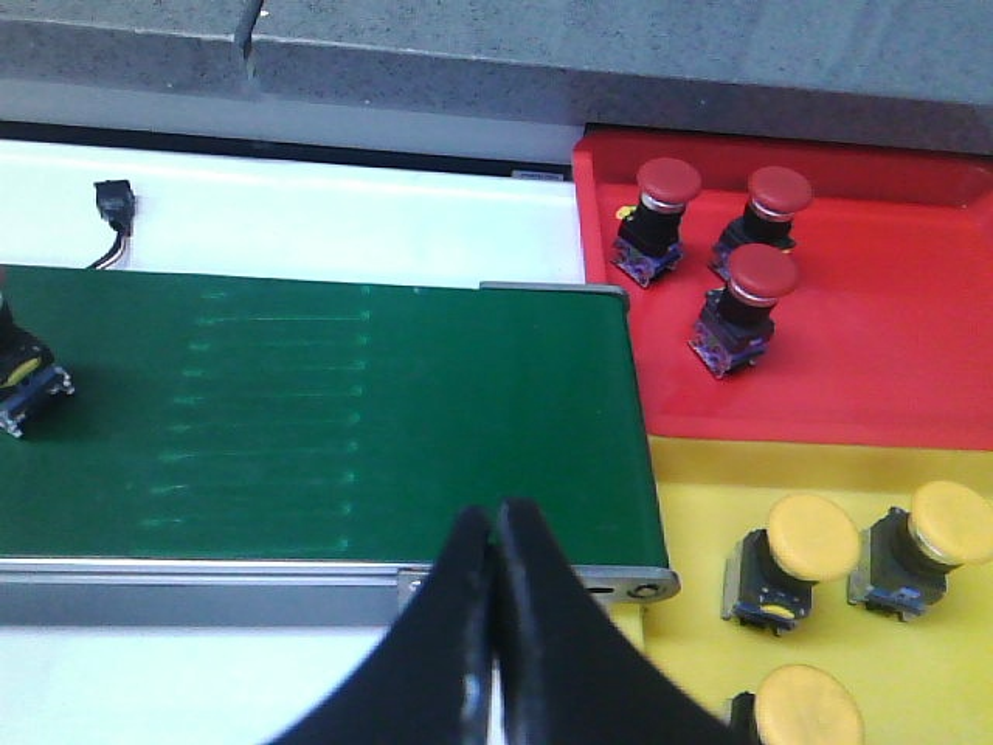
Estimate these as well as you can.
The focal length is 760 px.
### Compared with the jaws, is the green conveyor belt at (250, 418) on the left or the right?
left

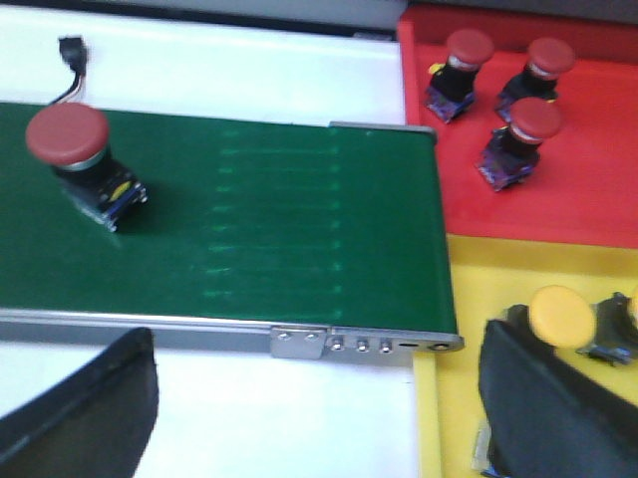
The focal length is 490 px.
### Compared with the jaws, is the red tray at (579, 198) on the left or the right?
right

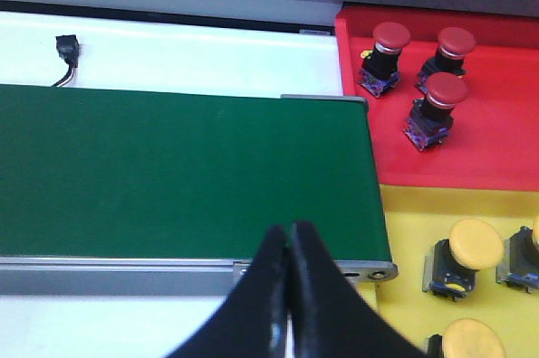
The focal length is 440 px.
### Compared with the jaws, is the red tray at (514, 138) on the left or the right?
right

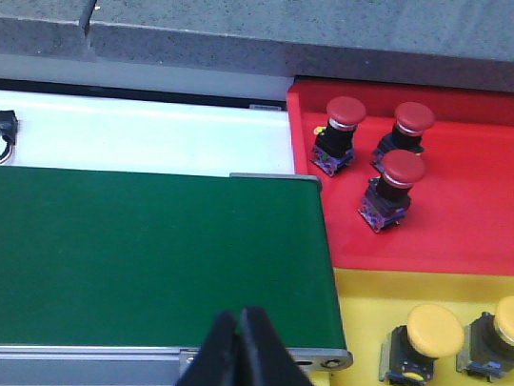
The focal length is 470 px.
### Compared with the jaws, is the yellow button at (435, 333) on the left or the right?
right

